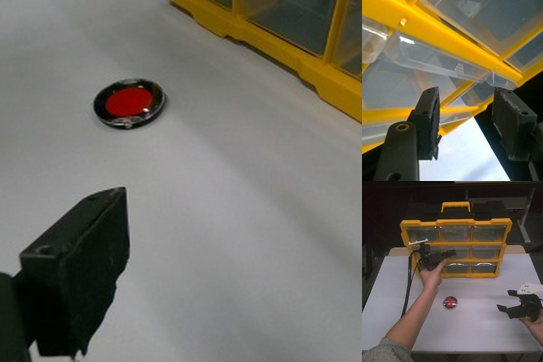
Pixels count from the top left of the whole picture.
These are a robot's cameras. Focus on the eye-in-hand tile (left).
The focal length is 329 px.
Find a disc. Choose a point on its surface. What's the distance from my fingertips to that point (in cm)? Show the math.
Where the fingertips would meet: at (247, 200), depth ≈ 11.2 cm
Disc: at (129, 103), depth ≈ 28.8 cm
Ahead = object depth - fingertip depth = 28.8 - 11.2 = 17.6 cm
Right of the fingertips ≈ -9.0 cm
Down from the fingertips ≈ -7.5 cm
Straight-line distance = sqrt(ahead^2 + right^2 + down^2) = sqrt(17.6^2 + (-9.0)^2 + (-7.5)^2) = 21.1 cm
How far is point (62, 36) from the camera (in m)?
0.384
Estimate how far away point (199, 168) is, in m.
0.248
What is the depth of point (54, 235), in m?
0.070
